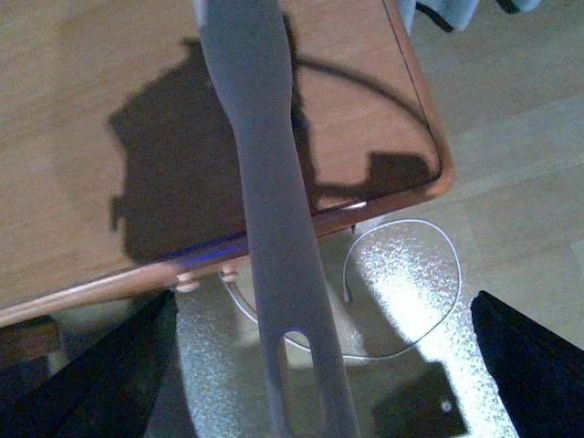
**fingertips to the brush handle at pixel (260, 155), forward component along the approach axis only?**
65 millimetres

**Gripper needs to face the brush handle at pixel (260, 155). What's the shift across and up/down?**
left by 21 millimetres, then up by 20 millimetres

